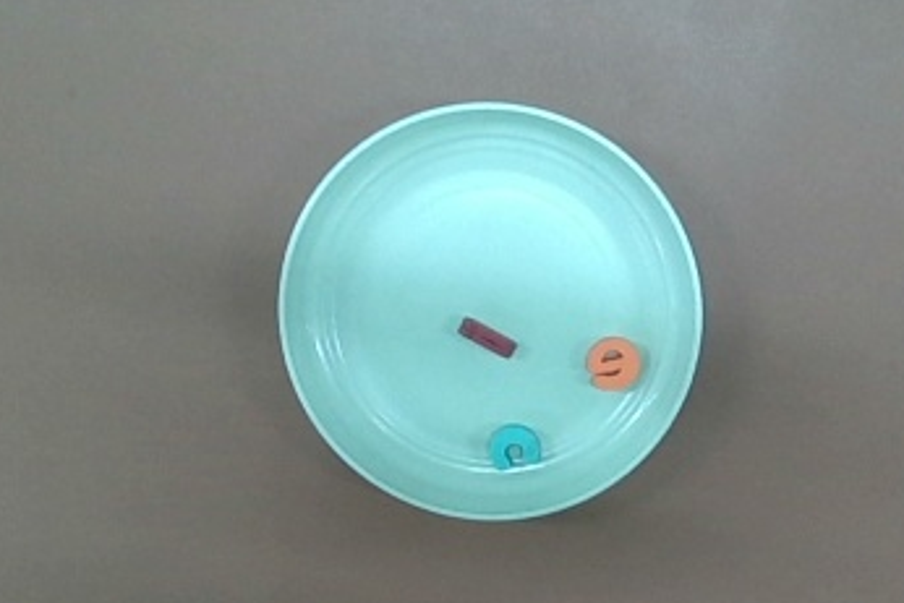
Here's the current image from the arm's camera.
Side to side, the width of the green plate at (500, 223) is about 8 inches.
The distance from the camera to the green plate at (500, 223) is 19 inches.
